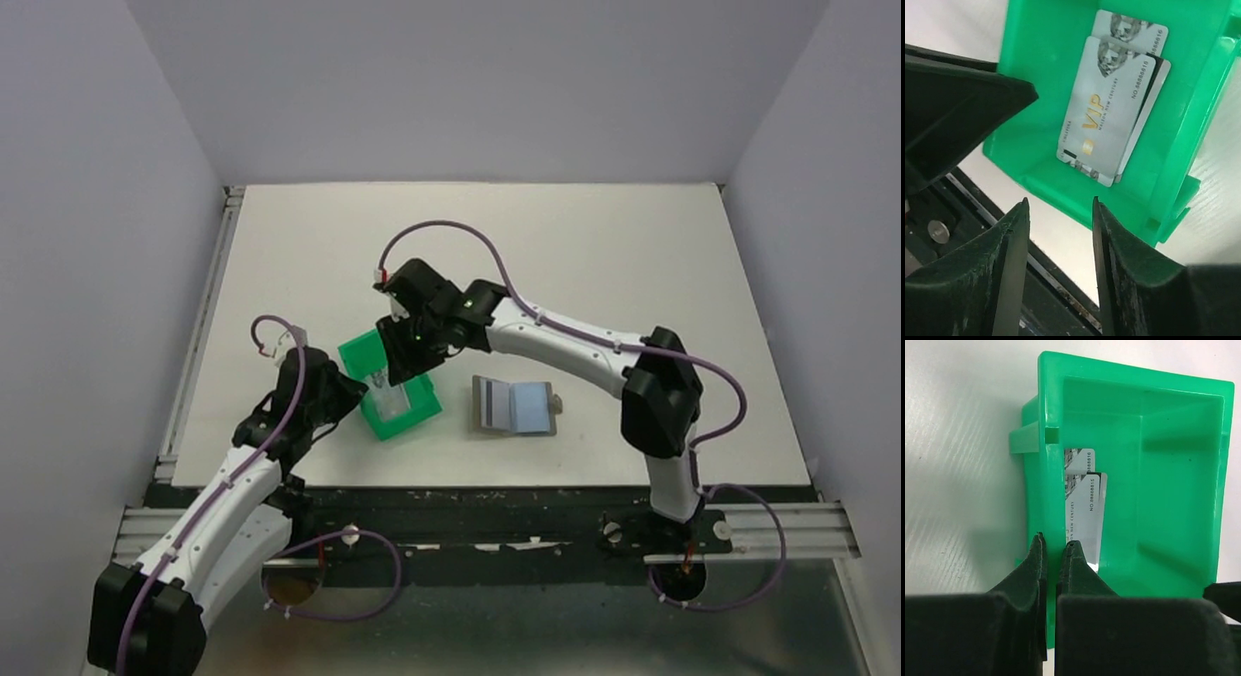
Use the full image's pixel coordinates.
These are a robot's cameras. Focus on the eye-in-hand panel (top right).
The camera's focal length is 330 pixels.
gripper to the credit cards seen at (1113, 108): go left or go right?
1. left
2. right

2

What's the approach-axis offset to the credit cards seen at (1113, 108) from the fingertips?
1. 4 inches
2. 3 inches
3. 7 inches
4. 12 inches

1

